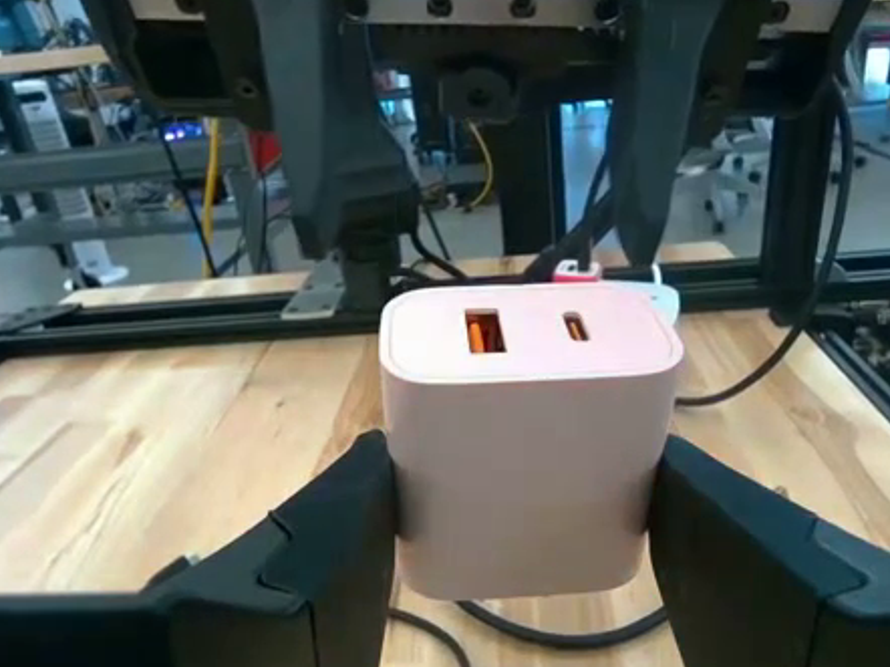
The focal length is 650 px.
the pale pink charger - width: 4 centimetres
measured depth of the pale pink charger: 9 centimetres
